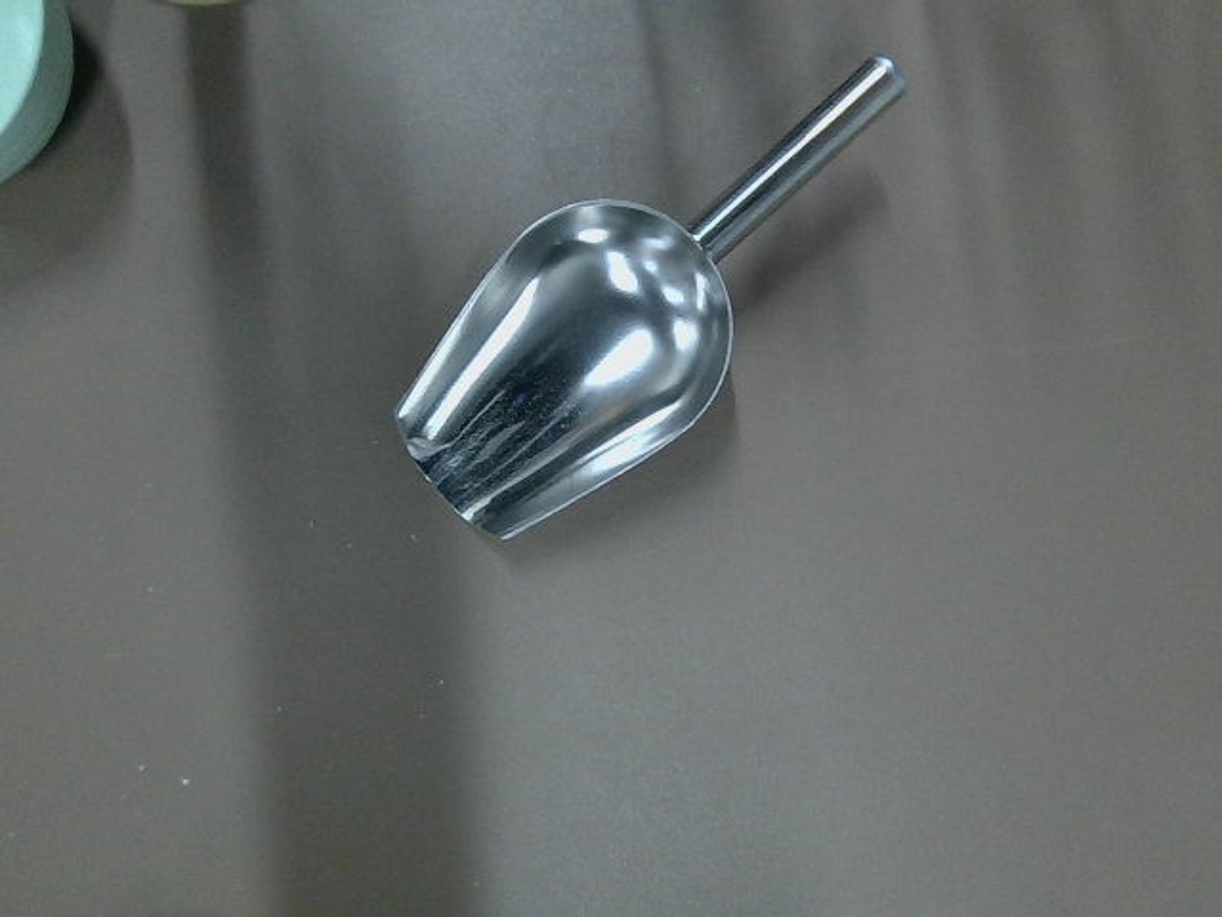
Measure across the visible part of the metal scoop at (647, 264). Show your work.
Physical size: about 7.7 cm
Edges: (575, 205), (733, 334)
Size in the image = sqrt((733 - 575)^2 + (334 - 205)^2) = 204 px
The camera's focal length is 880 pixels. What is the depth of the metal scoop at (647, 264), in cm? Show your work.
Depth = focal length * physical size / size in the image = 880 * 7.7 / 204 = 33.2 cm
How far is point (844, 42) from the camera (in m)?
0.372
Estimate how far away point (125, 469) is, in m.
0.376
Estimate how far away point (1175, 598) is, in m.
0.367
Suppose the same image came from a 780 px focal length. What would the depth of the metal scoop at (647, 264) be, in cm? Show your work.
Depth = focal length * physical size / size in the image = 780 * 7.7 / 204 = 29.4 cm
